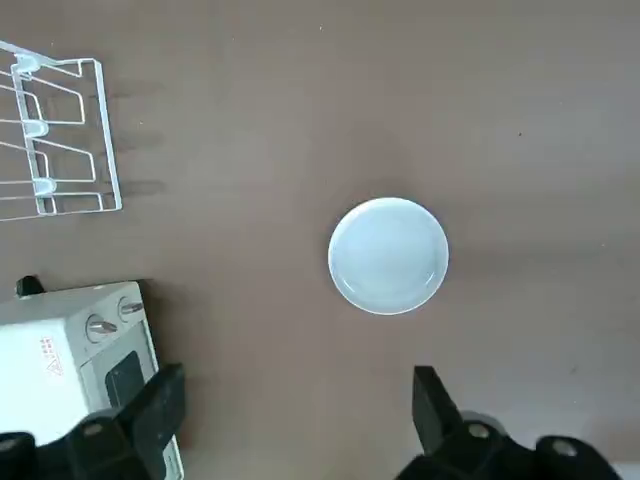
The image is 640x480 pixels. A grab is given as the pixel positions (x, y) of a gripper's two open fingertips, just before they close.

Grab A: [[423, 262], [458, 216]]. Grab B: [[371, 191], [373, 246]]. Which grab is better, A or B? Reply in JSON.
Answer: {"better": "B", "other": "finger_hits_object"}

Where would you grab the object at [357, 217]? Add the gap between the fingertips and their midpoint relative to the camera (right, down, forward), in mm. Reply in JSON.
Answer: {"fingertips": [[393, 251], [426, 203]], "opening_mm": 90, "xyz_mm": [137, -28, 605]}

